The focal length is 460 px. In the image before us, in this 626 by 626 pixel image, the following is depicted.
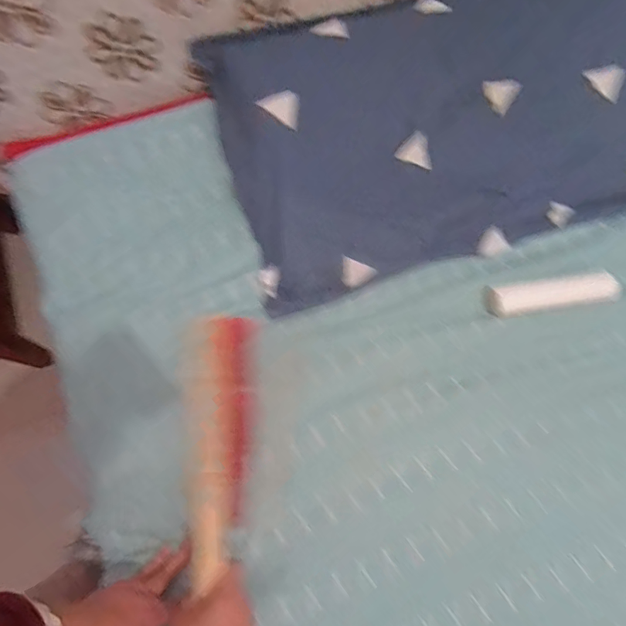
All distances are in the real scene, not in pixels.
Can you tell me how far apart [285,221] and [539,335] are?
392 millimetres

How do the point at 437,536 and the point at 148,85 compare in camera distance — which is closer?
the point at 437,536

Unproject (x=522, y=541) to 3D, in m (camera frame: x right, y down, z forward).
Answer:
(0.263, 0.286, 0.560)

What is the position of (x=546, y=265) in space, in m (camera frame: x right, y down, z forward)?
(0.347, -0.069, 0.670)

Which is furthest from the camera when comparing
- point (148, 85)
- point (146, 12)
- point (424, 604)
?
point (148, 85)

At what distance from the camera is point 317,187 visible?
0.648m

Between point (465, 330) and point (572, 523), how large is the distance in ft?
0.909

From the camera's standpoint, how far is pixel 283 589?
540mm

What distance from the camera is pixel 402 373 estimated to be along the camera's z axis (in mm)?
629

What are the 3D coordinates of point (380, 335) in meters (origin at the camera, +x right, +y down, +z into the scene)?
(0.096, 0.032, 0.642)

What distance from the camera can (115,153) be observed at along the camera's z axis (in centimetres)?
69.2

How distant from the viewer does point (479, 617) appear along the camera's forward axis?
53.9 centimetres

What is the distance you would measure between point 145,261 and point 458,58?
543mm

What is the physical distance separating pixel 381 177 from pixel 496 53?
269 mm

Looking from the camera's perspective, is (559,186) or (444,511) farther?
(559,186)

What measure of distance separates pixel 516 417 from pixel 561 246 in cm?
27.2

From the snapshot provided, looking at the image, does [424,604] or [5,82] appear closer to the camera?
[424,604]

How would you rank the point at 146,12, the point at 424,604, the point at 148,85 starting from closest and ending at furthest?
the point at 424,604 < the point at 146,12 < the point at 148,85

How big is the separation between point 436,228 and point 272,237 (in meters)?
0.239

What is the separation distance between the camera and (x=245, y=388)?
1.968 ft

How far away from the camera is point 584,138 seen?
0.687 metres

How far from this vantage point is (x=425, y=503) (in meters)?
0.576

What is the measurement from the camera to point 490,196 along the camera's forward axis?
0.674 m
